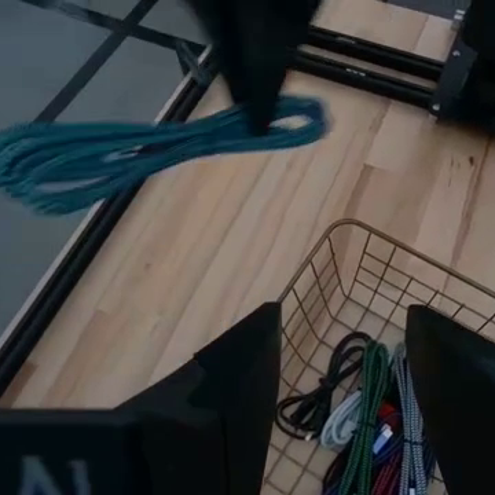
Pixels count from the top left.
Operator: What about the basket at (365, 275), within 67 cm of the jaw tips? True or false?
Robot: True
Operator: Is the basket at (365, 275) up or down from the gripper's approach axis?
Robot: Down
